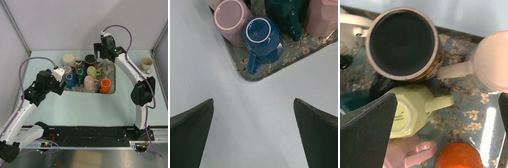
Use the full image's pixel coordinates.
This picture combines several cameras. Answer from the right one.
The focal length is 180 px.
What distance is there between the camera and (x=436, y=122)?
14.04 inches

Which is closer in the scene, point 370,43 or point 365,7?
point 370,43

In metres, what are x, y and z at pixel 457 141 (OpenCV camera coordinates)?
(0.065, 0.112, 0.349)

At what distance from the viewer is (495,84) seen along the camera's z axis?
0.201 meters

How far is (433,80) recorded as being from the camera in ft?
1.170

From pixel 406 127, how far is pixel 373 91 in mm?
88

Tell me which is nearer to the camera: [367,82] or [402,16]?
[402,16]

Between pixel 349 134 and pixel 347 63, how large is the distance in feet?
1.030

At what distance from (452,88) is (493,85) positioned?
15.0 centimetres

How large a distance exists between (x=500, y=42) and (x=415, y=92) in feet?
0.456

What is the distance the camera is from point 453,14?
35.0 centimetres

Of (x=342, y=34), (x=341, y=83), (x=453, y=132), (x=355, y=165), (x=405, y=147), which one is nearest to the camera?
(x=355, y=165)

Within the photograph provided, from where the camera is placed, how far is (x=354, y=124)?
9.1 cm

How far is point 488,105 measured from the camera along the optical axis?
0.336 meters

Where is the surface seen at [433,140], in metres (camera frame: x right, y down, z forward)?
(0.020, 0.110, 0.358)

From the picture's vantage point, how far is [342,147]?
0.081 m

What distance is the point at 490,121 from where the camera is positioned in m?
0.336
